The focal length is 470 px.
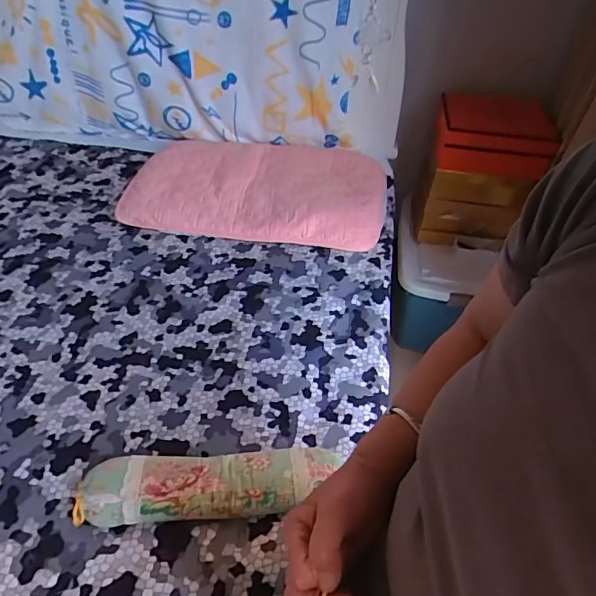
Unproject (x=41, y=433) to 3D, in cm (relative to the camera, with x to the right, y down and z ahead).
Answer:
(-43.0, 22.7, 79.2)

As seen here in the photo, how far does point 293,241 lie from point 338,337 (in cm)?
32.7

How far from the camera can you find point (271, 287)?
1.081m

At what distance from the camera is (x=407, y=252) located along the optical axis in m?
1.664

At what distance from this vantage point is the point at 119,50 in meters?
1.579

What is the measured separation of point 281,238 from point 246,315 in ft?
0.890

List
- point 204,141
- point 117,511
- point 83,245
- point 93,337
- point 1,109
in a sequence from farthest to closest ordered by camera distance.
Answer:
point 1,109
point 204,141
point 83,245
point 93,337
point 117,511

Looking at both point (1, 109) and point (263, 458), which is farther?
point (1, 109)

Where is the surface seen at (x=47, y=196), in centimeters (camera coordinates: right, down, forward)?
(-74.9, -30.3, 141.6)

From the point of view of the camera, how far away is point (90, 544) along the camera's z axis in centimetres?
67.0

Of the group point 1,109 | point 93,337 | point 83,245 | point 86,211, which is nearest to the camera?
point 93,337

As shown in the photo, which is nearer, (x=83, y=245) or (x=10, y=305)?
(x=10, y=305)

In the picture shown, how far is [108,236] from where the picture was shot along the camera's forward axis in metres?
1.233

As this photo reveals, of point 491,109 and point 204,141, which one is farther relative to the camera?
point 204,141

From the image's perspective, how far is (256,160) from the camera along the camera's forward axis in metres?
1.392

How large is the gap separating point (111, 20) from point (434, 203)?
3.994 ft

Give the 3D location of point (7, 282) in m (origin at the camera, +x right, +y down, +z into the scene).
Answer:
(-0.668, -0.036, 1.091)

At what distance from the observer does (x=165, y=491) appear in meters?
0.667

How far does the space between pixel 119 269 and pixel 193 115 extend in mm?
731

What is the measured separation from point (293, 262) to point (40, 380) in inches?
23.44

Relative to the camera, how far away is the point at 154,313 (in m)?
1.005

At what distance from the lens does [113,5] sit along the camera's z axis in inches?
60.39

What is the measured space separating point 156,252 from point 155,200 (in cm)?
16.9
